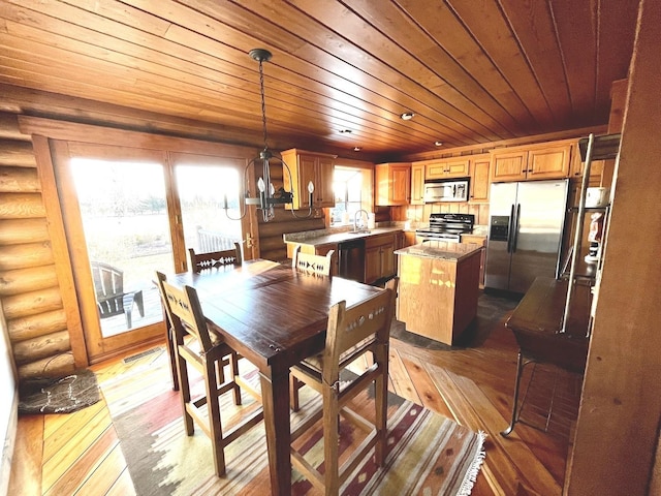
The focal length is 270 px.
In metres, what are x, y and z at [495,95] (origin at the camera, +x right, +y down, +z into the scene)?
(1.47, -1.36, 2.43)

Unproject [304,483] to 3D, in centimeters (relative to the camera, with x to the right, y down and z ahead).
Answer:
(-14, 129, 149)

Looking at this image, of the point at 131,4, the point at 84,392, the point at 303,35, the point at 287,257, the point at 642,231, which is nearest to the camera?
the point at 642,231

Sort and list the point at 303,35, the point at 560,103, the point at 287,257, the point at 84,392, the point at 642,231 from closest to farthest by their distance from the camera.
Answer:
the point at 642,231 < the point at 303,35 < the point at 84,392 < the point at 560,103 < the point at 287,257

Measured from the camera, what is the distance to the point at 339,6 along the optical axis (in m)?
1.29

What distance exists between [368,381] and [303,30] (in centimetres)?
189

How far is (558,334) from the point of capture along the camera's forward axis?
1.38 metres

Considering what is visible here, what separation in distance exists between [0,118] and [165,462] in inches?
107

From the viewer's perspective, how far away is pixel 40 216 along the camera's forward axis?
2244 mm

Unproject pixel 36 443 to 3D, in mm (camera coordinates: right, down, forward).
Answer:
(-1897, 1264, 1756)

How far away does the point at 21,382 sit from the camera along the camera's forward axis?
2232 mm

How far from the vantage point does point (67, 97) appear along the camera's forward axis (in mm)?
2238

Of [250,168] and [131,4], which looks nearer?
[131,4]

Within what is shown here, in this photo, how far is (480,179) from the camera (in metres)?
4.43

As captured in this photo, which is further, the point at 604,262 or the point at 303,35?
the point at 303,35

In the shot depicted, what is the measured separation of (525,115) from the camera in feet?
9.98

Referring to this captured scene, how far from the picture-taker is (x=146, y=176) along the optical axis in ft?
9.12

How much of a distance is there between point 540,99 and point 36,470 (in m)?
4.68

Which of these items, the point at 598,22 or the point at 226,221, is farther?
the point at 226,221

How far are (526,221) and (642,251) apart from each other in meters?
3.64

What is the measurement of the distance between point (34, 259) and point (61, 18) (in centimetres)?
191

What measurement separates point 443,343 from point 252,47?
2983 millimetres

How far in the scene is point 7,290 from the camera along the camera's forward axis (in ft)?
7.08
